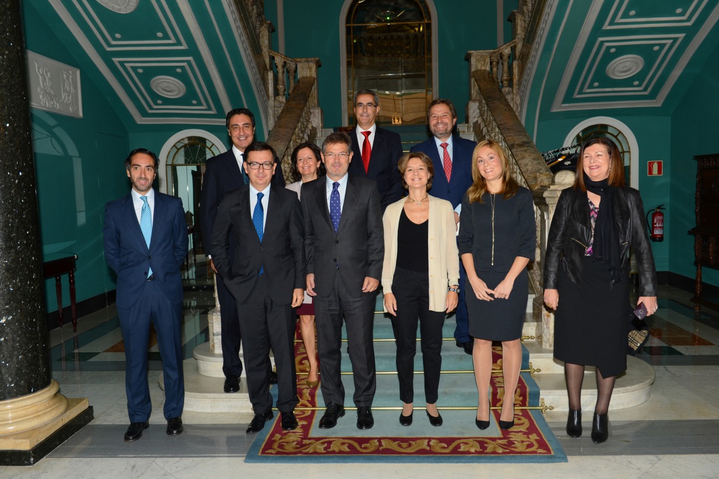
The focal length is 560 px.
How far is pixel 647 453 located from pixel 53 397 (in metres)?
3.59

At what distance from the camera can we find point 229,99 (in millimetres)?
7754

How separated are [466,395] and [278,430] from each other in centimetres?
126

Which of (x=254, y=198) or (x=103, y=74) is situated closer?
(x=254, y=198)

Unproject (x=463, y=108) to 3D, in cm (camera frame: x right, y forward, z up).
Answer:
(178, 959, 224)

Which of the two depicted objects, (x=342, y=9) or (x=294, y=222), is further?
(x=342, y=9)

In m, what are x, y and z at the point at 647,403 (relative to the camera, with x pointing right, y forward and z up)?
(2.00, 3.89, -1.14)

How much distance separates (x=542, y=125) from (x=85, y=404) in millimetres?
7024

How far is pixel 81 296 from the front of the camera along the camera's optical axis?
7113 millimetres

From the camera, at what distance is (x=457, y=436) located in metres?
3.33

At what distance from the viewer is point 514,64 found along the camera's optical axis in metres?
7.62

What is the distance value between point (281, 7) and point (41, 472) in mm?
8344

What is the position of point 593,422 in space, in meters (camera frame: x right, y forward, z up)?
(1.40, 3.34, -1.09)

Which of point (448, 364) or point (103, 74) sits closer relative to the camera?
point (448, 364)

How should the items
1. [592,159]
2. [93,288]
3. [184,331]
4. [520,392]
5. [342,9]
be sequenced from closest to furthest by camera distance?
[592,159]
[520,392]
[184,331]
[93,288]
[342,9]

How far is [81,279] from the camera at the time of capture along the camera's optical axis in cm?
716

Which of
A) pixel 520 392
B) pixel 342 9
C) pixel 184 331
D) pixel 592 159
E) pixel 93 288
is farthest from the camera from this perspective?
pixel 342 9

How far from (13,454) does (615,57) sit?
728cm

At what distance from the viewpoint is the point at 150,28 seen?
6.46m

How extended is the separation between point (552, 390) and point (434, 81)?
23.4 ft

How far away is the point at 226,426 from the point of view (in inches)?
144

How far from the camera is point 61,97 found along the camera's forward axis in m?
6.68

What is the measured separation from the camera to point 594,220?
315 centimetres
